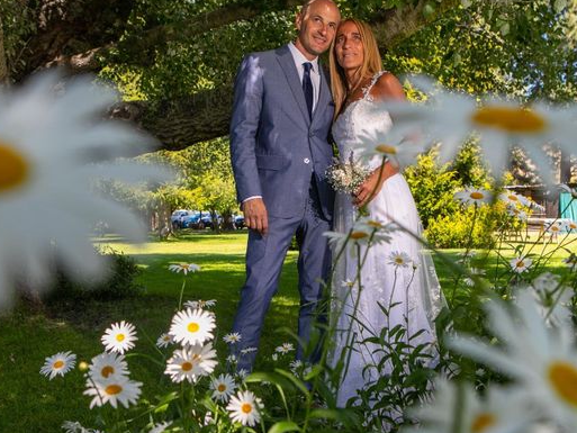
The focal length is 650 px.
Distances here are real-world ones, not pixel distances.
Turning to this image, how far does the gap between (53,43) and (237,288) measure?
3.96m

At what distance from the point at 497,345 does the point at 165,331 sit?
12.7ft

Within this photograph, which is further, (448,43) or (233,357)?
(448,43)

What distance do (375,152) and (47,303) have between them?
6.37 meters

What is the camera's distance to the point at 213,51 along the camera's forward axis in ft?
20.1

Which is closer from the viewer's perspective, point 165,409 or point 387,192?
point 165,409

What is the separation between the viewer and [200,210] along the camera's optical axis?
129 feet

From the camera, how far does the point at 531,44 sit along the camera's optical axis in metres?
6.90

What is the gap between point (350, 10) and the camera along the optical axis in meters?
6.24

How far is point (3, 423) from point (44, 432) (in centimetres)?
28

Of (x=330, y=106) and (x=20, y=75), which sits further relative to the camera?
(x=20, y=75)

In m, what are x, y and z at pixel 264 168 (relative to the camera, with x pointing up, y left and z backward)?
(0.25, 0.12, -3.34)

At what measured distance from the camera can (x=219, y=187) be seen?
3358cm

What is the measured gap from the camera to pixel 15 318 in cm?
558

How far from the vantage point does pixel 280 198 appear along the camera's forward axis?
329 cm

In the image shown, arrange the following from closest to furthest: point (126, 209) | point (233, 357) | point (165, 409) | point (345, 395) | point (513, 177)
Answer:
1. point (126, 209)
2. point (513, 177)
3. point (165, 409)
4. point (233, 357)
5. point (345, 395)

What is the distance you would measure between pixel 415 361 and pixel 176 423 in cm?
98

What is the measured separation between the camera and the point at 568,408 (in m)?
0.38

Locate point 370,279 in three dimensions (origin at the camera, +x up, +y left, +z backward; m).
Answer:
(-0.31, -0.40, -3.20)

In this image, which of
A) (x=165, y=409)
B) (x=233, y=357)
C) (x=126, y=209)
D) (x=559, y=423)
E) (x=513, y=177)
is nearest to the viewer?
(x=559, y=423)

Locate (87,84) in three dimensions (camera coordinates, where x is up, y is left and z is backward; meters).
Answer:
(0.11, 0.17, -0.55)

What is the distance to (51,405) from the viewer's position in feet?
11.1

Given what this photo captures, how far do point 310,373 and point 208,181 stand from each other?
31.5 m
